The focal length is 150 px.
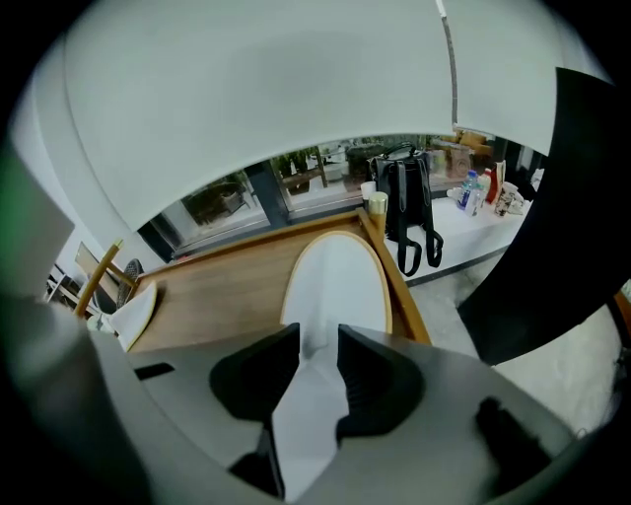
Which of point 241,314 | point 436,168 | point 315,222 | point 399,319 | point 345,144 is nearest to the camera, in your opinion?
point 399,319

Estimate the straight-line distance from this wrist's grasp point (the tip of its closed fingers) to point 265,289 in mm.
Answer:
100

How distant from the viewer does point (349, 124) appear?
15.73 inches

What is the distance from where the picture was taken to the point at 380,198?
0.175 metres

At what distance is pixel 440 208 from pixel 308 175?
777mm

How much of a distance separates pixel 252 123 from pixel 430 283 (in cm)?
112.5

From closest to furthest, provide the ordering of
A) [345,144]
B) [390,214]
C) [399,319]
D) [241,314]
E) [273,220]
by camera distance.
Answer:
1. [399,319]
2. [241,314]
3. [390,214]
4. [273,220]
5. [345,144]

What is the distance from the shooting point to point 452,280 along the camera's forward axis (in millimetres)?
715

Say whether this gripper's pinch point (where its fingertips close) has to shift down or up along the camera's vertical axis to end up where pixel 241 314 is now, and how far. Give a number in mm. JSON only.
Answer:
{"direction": "down", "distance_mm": 25}

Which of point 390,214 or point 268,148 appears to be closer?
point 268,148

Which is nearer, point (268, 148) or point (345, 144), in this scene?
point (268, 148)

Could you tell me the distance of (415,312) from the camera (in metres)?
0.108

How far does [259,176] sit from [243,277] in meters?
0.486

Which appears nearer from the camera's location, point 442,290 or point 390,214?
point 390,214

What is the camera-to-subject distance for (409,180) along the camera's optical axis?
460 mm

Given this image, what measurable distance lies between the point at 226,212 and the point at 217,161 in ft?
2.411

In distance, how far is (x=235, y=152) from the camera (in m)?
0.421

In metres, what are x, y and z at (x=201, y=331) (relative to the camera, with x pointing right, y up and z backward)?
(-0.162, -0.111, -0.161)

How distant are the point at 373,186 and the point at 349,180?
1.309ft

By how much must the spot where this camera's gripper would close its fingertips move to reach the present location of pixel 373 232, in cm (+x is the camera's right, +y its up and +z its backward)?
(7.6, 7.8, -7.4)

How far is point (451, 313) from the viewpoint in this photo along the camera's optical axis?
2.000 feet

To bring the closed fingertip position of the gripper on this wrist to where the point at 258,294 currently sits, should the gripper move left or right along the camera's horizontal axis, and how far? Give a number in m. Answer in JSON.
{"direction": "left", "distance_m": 0.071}

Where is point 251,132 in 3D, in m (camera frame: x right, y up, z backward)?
(-0.219, 0.394, -0.387)

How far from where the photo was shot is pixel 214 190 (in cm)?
93.1

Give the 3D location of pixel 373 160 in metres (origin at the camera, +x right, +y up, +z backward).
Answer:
(0.201, 0.339, -0.478)

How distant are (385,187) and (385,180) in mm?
26

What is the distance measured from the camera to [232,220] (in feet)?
3.135
